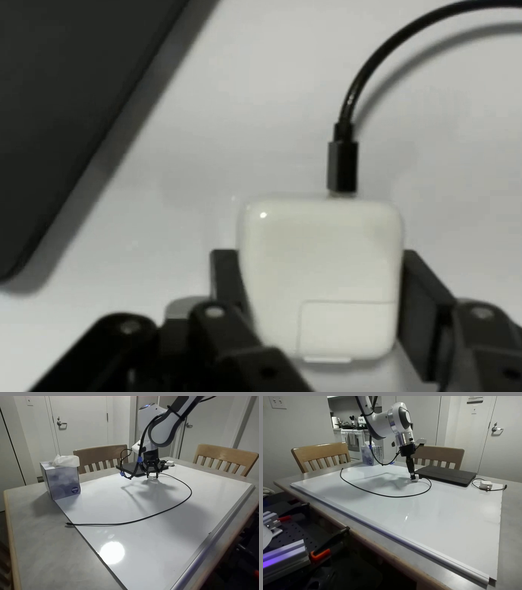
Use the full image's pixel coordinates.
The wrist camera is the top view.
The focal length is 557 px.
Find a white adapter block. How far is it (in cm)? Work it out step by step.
Position in the image: (315, 251)
Opposite edges: (320, 198), (320, 363)
Apparent size = 363 - 198 = 165 px
Real size ≈ 4.5 cm
Distance = focal length · real size / apparent size = 557 · 4.5 / 165 = 15.2 cm
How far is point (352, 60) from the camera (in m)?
0.18
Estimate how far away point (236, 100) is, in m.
0.18
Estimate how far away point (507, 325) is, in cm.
12.1
